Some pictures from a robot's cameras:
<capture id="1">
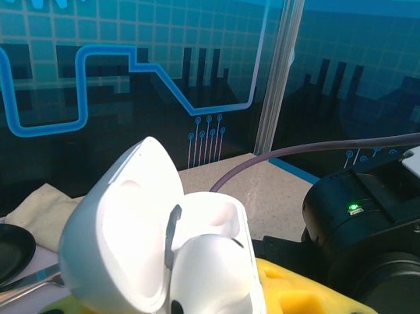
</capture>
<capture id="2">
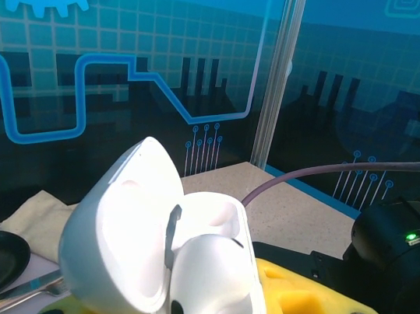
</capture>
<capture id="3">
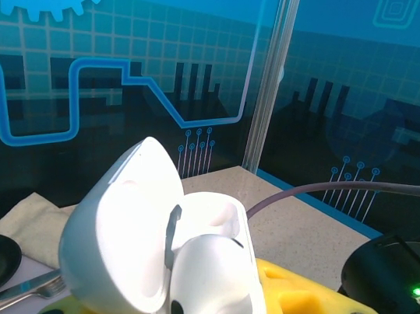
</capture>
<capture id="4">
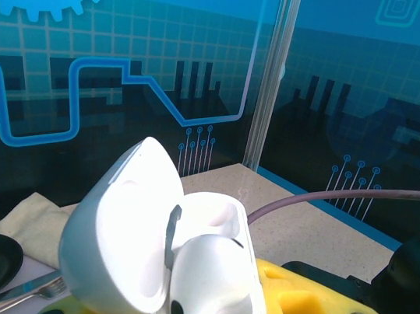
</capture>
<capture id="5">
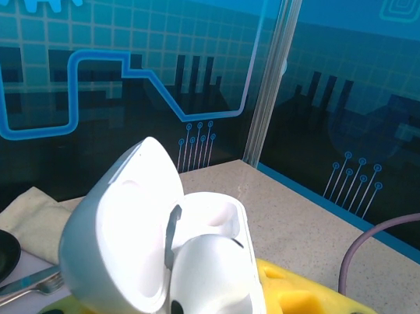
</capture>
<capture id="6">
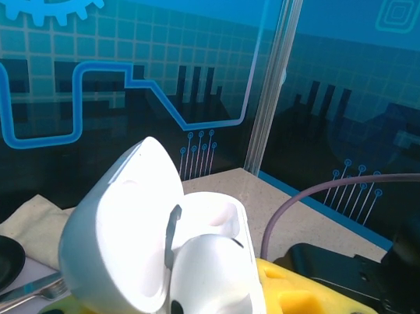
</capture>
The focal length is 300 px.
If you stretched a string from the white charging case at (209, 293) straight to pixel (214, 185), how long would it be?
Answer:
about 75.8 cm
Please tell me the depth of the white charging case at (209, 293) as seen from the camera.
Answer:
about 6.3 cm
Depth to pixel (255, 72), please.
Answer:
about 85.1 cm
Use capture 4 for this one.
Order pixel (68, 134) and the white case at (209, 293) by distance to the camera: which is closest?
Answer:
the white case at (209, 293)
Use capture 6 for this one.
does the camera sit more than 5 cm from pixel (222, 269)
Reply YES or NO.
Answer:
YES
